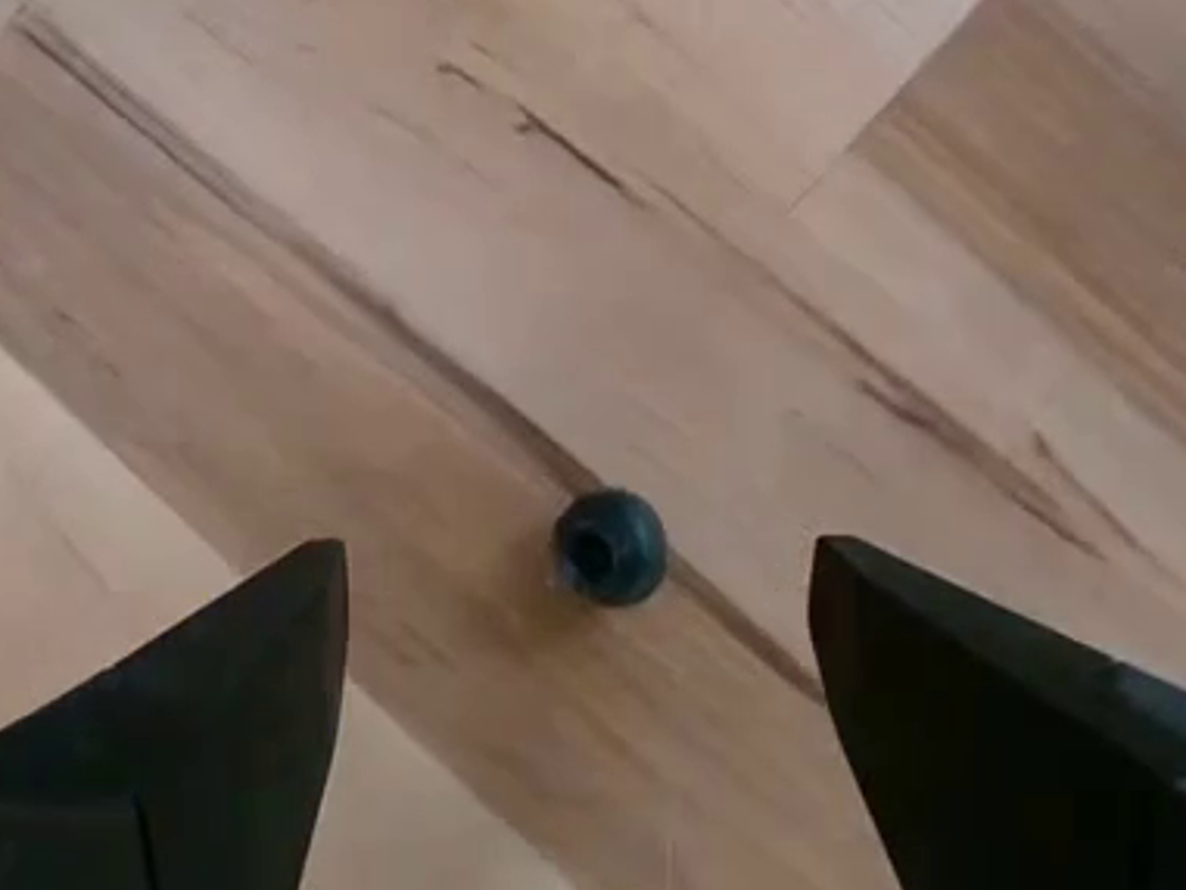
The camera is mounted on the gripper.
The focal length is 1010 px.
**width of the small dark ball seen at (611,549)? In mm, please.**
About 14 mm.

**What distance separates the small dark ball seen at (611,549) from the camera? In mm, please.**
About 126 mm.

